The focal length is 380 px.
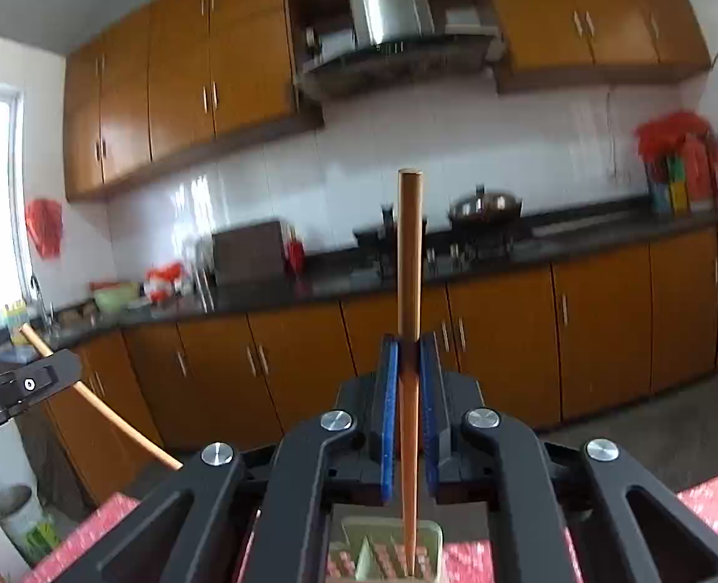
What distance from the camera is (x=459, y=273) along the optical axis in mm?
1257

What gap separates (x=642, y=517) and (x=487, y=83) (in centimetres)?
194.2

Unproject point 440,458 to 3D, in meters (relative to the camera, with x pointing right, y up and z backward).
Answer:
(0.016, -0.035, -0.073)

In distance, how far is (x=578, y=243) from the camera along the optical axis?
48.80 inches

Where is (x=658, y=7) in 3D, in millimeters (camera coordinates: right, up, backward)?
(1357, 1298, -991)

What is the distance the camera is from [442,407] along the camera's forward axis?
0.086 metres

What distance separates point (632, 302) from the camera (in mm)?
1157

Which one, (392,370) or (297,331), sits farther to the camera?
(297,331)

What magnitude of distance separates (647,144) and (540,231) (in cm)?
75.1

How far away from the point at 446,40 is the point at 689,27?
128.2cm

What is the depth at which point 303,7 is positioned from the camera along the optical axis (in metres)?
1.482

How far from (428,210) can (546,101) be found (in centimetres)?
81.4

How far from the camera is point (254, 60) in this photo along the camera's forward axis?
1416 millimetres

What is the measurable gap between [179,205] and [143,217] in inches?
12.56

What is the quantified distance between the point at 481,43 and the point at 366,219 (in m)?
0.973

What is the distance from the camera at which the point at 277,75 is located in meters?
1.414

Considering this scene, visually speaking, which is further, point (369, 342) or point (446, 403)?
point (369, 342)

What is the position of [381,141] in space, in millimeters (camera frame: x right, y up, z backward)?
(99, 716, -1749)

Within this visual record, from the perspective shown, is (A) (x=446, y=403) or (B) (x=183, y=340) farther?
(B) (x=183, y=340)

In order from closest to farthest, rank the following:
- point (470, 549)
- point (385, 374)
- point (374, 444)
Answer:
point (374, 444)
point (385, 374)
point (470, 549)

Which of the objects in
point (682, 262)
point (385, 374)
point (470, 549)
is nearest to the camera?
point (385, 374)

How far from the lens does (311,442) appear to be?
76 mm

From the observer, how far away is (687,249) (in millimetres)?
1063
